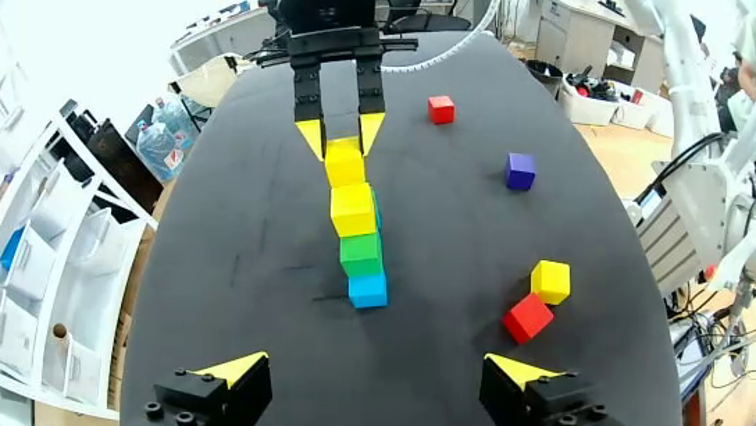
**Suppose something hits the red cube at (530, 315) on the side opposite the yellow cube at (353, 216). Does the red cube at (530, 315) move right or left in the image?
[A] right [B] left**
[B]

**If some code reports x(the purple cube at (520, 164)) > x(the green cube at (359, 251)) for this photo, which way across the image, left or right, does its x-axis run?
[A] right [B] left**
[A]

**If you stood in front of the camera, facing it, which way, right or left, would you turn your head to look straight at the purple cube at (520, 164)?
[A] right [B] left**
[B]

**If the red cube at (530, 315) were pushed straight away from the green cube at (359, 251), which way would it move from the camera's view, right or left?
[A] left [B] right**
[B]

**Scanning the photo bottom row first and moving up, which gets encountered later, the yellow cube at (353, 216) or the red cube at (530, 315)?
[A] the red cube [B] the yellow cube**
[B]

